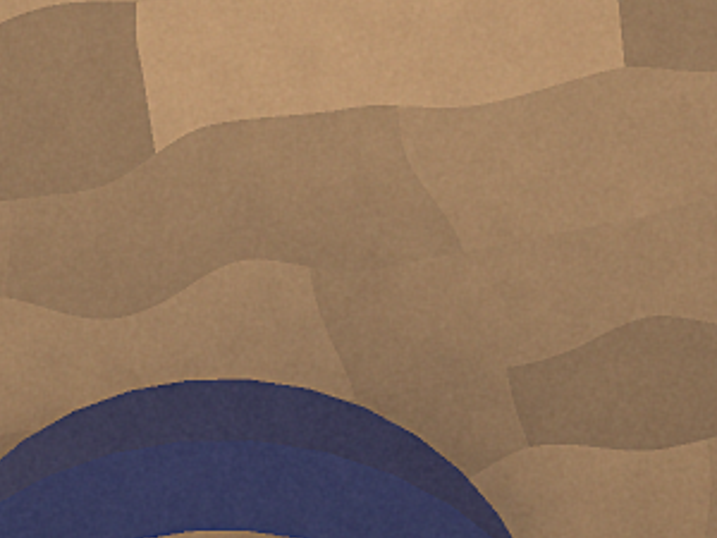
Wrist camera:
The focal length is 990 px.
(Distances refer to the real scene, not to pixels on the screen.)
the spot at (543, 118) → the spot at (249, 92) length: 40 mm
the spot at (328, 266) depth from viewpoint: 139 mm
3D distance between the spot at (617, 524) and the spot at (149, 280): 78 mm
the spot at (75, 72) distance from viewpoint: 129 mm
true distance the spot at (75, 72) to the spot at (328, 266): 43 mm
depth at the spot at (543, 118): 138 mm
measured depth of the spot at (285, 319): 139 mm
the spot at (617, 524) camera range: 152 mm
